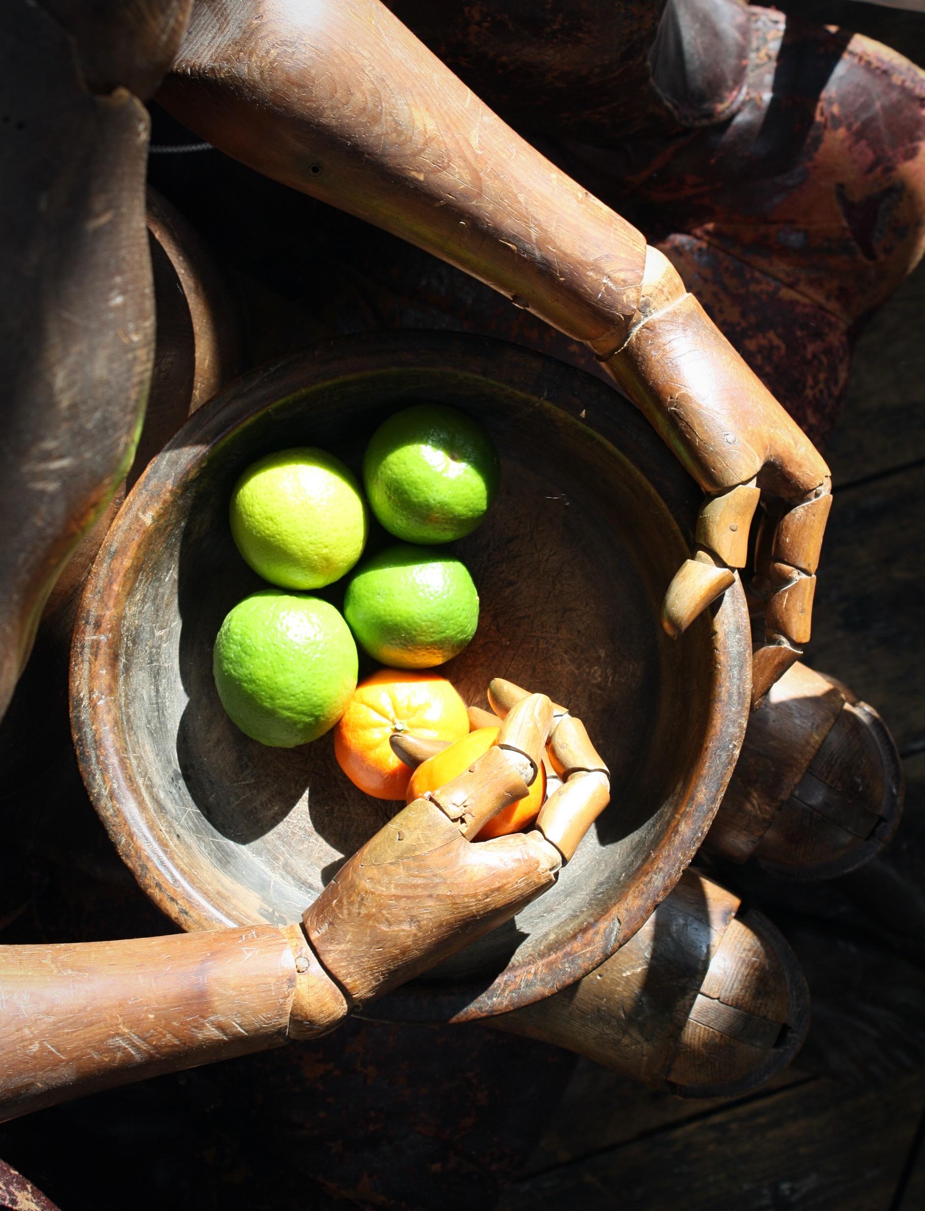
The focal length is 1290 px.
Prompt: How distant is the orange tangerine at pixel (461, 763) from the green lime at pixel (285, 667)? Reply in plain English.
Response: Roughly 0.087 metres in a straight line.

Prompt: How distant is the point at (836, 927) from the point at (276, 676)? Reply in plain English.
Response: Roughly 0.434 metres in a straight line.

Prompt: How distant is the point at (589, 254) from the point at (282, 98)? Reply in plain English.
Response: Roughly 0.134 metres in a straight line.

Prompt: Find the depth of the green lime at pixel (285, 667). Reply in plain English.
Response: I'd estimate 0.553 metres.

Prompt: From where the camera stands, is the orange tangerine at pixel (461, 763) or the point at (836, 927) closer? Reply in plain English.
Response: Closer: the orange tangerine at pixel (461, 763)

